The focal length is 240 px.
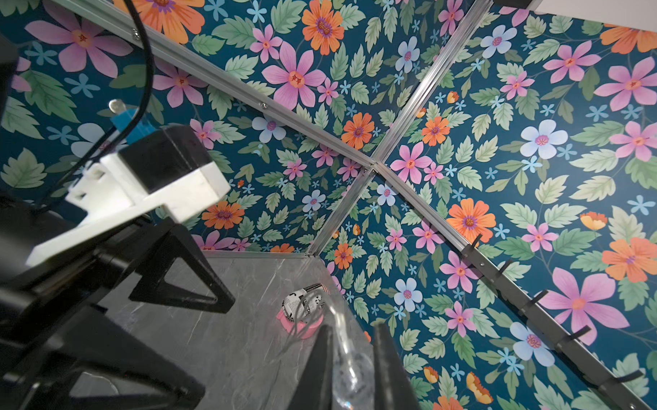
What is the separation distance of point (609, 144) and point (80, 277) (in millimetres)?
782

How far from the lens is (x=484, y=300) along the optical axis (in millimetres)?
566

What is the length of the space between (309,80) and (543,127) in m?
0.556

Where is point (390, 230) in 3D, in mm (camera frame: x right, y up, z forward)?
(204, -76, 771)

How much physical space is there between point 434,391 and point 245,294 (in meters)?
0.533

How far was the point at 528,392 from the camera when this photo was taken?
19.24 inches

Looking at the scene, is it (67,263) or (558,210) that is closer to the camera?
(67,263)

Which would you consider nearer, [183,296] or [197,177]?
[197,177]

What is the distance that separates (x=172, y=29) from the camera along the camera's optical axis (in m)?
0.406

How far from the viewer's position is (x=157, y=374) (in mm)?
131

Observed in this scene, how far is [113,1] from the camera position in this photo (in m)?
0.363

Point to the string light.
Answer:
[345,367]

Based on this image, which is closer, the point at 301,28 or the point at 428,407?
the point at 301,28

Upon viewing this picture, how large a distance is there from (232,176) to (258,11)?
338 mm

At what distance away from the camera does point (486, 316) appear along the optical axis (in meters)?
0.559

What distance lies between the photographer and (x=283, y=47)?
49.7 cm

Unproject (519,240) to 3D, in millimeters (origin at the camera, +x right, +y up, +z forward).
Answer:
(443, -77, 533)

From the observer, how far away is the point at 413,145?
2.495ft
